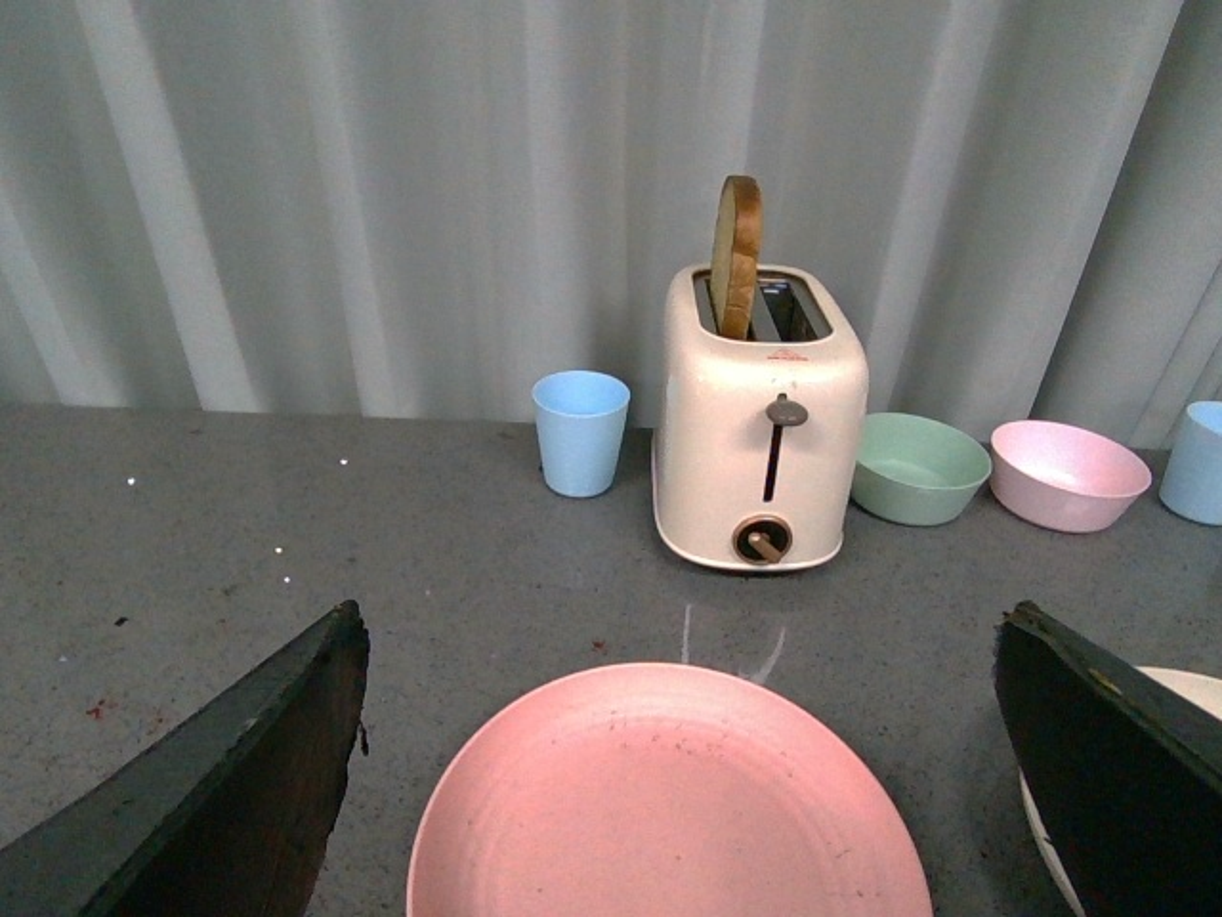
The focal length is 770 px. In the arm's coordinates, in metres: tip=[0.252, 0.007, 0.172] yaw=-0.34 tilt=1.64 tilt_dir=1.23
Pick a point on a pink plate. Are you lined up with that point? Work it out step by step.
Pink plate: pixel (669, 805)
Spot straight below the gripper: below the image
Error right in the image ≈ 0.029 m
Error up in the image ≈ 0.193 m
Image right, in the arm's axes = (cos(yaw), sin(yaw)) = (cos(-0.34), sin(-0.34)) = (0.943, -0.333)
Image up, in the arm's axes = (-sin(yaw), cos(yaw)) = (0.333, 0.943)
Move = error right · image right + error up · image up = 0.029 · (0.943, -0.333) + 0.193 · (0.333, 0.943) = (0.092, 0.172) m
Goal = tip + move = (0.252, 0.007) + (0.092, 0.172) = (0.344, 0.179) m
Length of the move = √(0.092² + 0.172²) = 0.195 m
Lined up (within 0.02 m)? 0.195 ≥ 0.02, so no
